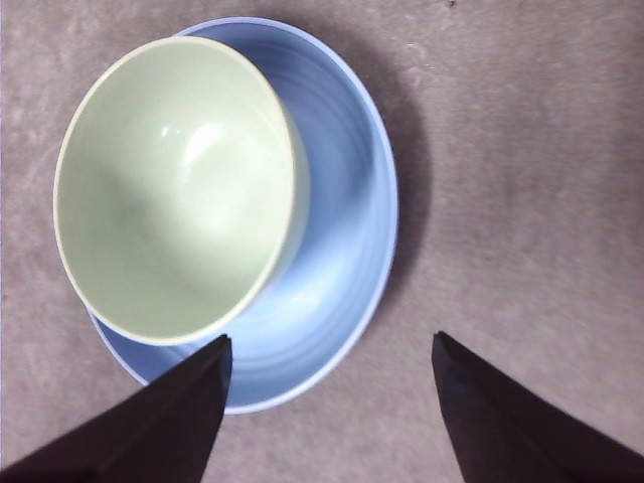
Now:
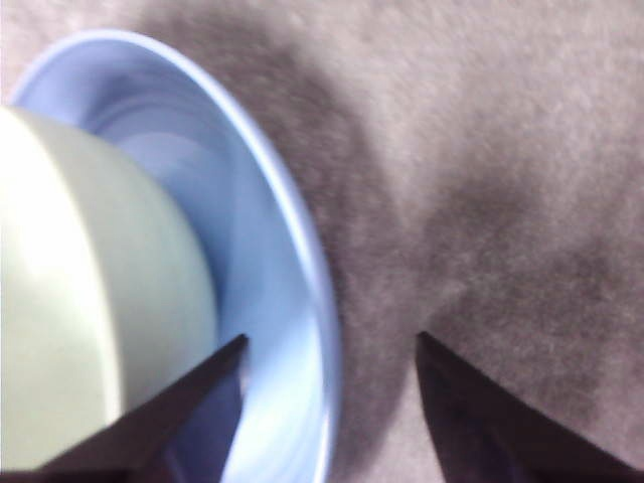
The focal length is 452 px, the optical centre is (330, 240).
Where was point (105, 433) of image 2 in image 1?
on the gripper
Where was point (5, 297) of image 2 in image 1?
out of view
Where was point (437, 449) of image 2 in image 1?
on the gripper
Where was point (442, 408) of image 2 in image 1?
on the gripper
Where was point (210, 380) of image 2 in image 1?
on the gripper
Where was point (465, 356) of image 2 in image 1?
on the gripper
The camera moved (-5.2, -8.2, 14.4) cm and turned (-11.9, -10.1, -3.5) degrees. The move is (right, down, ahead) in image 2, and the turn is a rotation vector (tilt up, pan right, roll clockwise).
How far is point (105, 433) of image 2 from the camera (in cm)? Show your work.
Match in image 1: it moves with the camera, so can't triangulate
Depth by eye ≈ 7.7 cm
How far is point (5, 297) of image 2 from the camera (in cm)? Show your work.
Match in image 1: out of view, so can't triangulate
Depth by eye ≈ 16.3 cm
